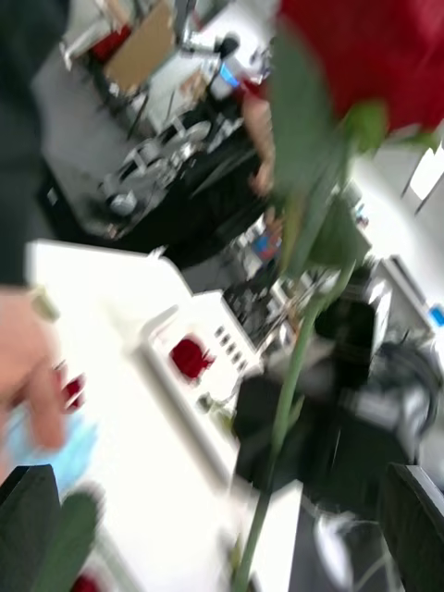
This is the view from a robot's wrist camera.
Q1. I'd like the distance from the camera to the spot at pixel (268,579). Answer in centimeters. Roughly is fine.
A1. Approximately 59 cm

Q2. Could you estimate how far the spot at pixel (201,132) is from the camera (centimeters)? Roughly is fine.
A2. Approximately 226 cm

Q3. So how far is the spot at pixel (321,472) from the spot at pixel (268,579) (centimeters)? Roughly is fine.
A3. Approximately 55 cm

